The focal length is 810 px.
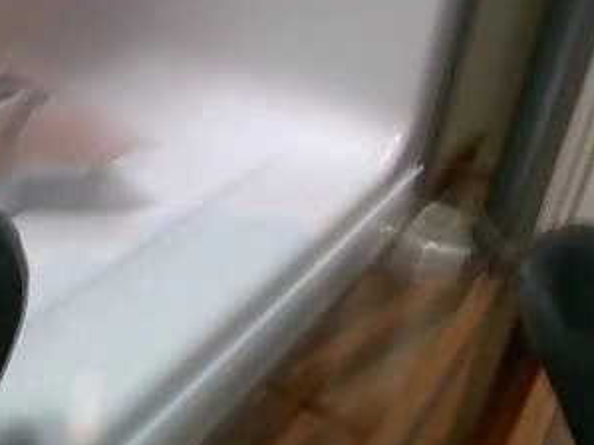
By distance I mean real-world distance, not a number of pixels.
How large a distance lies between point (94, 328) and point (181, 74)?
12.4 cm

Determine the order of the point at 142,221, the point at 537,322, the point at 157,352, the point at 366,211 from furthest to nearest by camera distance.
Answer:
the point at 366,211, the point at 142,221, the point at 157,352, the point at 537,322

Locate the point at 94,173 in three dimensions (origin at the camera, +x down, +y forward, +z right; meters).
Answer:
(-0.013, 0.222, -0.057)

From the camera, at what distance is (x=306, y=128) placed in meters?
0.258

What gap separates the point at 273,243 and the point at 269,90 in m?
0.069

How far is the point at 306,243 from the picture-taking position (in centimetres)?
22.1

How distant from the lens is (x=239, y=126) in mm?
258

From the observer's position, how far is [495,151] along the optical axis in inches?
10.04

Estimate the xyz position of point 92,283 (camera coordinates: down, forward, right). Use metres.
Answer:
(0.014, 0.183, -0.047)

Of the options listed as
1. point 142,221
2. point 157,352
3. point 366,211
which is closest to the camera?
point 157,352

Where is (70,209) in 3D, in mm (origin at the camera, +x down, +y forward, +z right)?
(-3, 205, -58)

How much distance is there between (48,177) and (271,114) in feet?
0.298

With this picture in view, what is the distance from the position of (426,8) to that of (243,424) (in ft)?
0.417

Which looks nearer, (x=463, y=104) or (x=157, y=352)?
(x=157, y=352)

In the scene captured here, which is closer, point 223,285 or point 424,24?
point 223,285

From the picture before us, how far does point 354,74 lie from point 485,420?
4.22 inches

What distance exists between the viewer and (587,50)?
0.227 metres

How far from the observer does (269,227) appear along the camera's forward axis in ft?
0.719

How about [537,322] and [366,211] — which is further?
[366,211]

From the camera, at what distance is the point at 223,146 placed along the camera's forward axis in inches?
9.83

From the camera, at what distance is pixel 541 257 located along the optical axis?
102 millimetres

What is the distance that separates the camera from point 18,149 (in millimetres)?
180

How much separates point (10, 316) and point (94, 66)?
0.194 m
